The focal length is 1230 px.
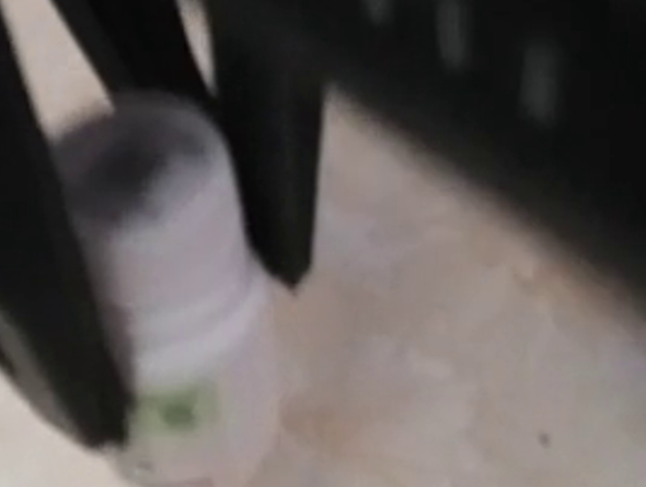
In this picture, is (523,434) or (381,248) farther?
(381,248)

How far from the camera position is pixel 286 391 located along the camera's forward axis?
8.75 inches

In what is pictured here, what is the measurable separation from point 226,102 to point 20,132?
42 mm

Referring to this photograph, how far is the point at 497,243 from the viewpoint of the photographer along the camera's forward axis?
0.789 feet

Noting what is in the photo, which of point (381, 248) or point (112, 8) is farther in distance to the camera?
point (381, 248)

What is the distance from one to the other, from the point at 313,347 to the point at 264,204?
0.242 ft

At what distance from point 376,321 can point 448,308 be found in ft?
0.045

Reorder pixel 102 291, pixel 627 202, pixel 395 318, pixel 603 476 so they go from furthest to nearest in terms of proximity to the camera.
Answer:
pixel 395 318 > pixel 603 476 > pixel 102 291 > pixel 627 202

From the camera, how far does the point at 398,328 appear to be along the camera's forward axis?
22.9 centimetres

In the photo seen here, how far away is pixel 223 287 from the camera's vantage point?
0.490ft

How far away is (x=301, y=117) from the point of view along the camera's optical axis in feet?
0.476

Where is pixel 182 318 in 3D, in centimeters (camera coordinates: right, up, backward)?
(-1.7, -0.9, -14.7)

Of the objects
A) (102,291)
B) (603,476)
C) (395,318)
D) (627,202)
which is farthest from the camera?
(395,318)

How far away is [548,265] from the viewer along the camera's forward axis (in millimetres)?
236

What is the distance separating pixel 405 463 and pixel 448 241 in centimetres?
5.0

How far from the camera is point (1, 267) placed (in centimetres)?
11.9

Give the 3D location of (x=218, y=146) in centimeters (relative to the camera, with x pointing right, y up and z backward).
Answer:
(-1.2, 1.1, -14.5)

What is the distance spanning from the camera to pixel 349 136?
264mm

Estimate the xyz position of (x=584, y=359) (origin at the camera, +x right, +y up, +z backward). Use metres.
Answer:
(0.046, -0.021, -0.221)

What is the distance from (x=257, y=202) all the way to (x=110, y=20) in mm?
31

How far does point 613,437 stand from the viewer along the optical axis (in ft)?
0.688

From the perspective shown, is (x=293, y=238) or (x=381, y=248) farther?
(x=381, y=248)
